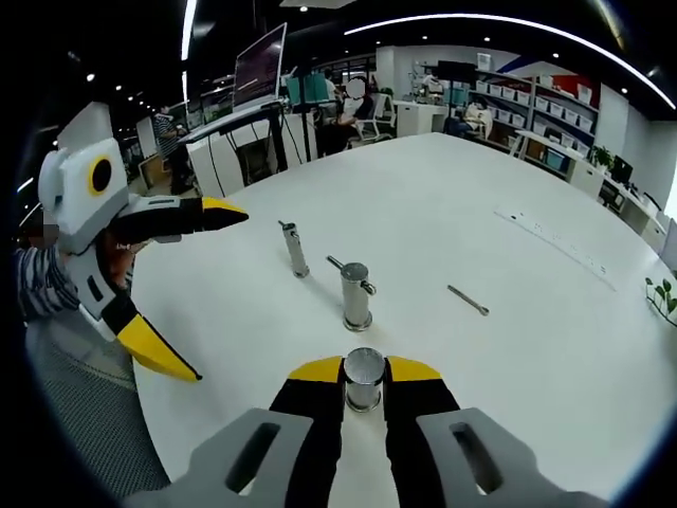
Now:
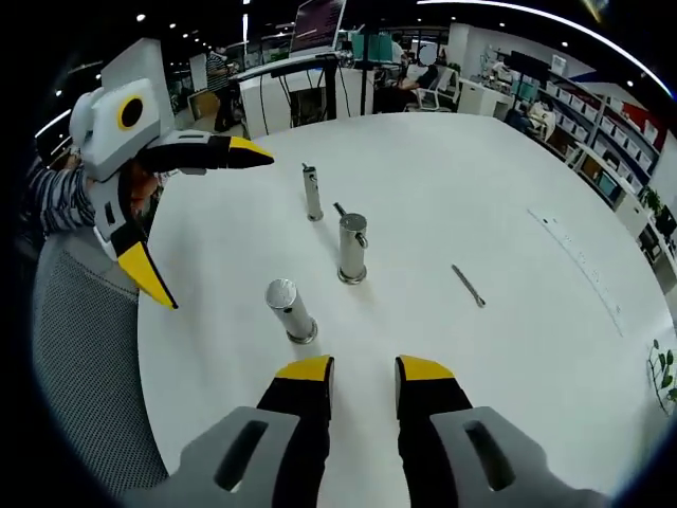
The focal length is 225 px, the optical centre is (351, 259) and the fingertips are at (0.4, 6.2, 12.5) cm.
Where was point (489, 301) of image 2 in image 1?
[489, 308]
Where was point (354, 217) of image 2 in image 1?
[354, 266]
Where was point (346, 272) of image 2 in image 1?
[353, 321]
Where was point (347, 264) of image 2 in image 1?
[352, 313]
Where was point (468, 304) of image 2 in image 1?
[472, 317]
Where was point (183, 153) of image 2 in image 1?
[156, 220]
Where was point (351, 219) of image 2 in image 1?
[352, 269]
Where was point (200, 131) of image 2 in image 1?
[168, 196]
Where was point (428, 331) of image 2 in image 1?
[446, 353]
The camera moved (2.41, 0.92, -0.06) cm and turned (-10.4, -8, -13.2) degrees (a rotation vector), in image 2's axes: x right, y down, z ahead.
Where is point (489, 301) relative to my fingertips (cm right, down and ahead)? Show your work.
In image 1: (489, 308)
Lens distortion: large, but it mostly cancels out here
With the camera's turn undone = (489, 308) rotated by (10.4, 8, 13.2) degrees = (518, 305)
Parallax in x = 518 - 489 = 29 px
Pixels from centre = 518 - 351 = 167 px
Depth = (focal length * move right - pixels from centre * move ahead) / parallax = (225 * 2.41 - 167 * (-0.06)) / 29 = (542.25 - (-10.02)) / 29 = 552.27 / 29 = 19.0 cm
Right of the camera ≈ 13.7 cm
Down from the camera ≈ 4.2 cm
Offset = (right, down, depth) - fingertips = (13.7, 4.2, 19.0) - (0.4, 6.2, 12.5) = (13.3, -2.0, 6.5) cm
Is that point where the fingertips would close? no
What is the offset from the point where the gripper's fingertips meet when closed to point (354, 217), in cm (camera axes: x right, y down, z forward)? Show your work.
In image 1: (354, 266)
Lens distortion: small
With the camera's turn undone = (354, 266) rotated by (10.4, 8, 13.2) degrees = (389, 229)
Parallax in x = 389 - 354 = 35 px
Pixels from centre = 389 - 351 = 38 px
Depth = (focal length * move right - pixels from centre * move ahead) / parallax = (225 * 2.41 - 38 * (-0.06)) / 35 = (542.25 - (-2.28)) / 35 = 544.53 / 35 = 15.6 cm
Right of the camera = (x - centre x) * depth / focal length = (354 - 351) * 15.6 / 225 = 0.2 cm
Down from the camera = (y - centre y) * depth / focal length = (217 - 259) * 15.6 / 225 = -2.9 cm
Offset = (right, down, depth) - fingertips = (0.2, -2.9, 15.6) - (0.4, 6.2, 12.5) = (-0.2, -9.1, 3.1) cm
Is that point where the fingertips would close? no
